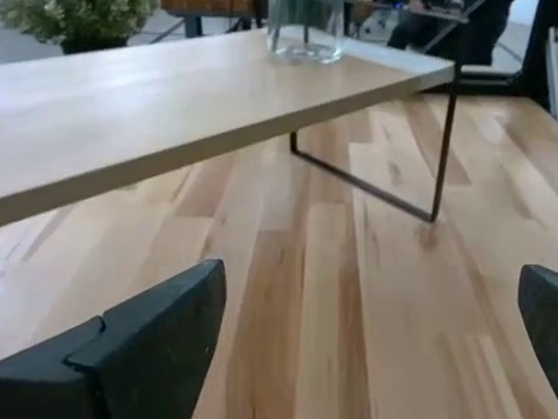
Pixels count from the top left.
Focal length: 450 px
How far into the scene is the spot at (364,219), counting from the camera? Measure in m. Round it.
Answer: 0.42 meters.
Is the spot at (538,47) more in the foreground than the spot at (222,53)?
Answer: No.
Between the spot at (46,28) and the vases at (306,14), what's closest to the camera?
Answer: The vases at (306,14).
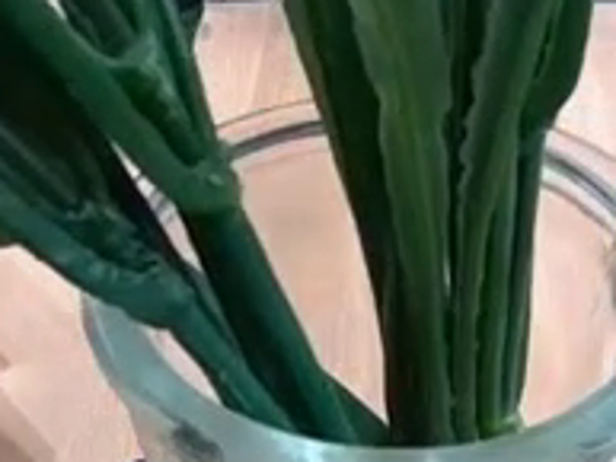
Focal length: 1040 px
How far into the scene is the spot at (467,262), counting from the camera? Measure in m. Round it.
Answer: 0.08 meters.
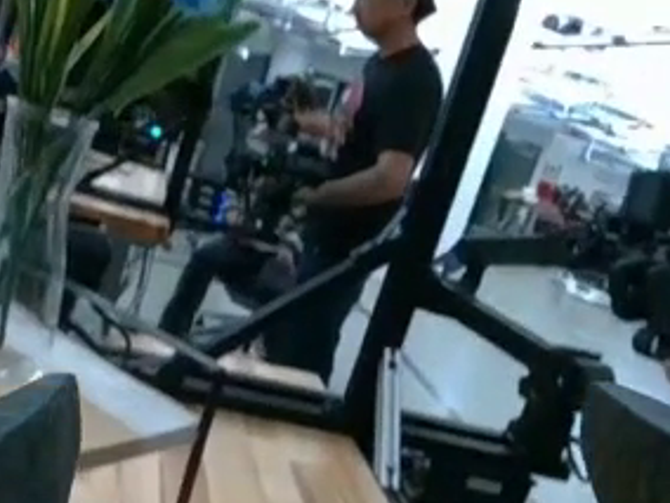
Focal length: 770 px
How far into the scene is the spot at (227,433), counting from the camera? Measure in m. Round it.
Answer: 0.77 meters.
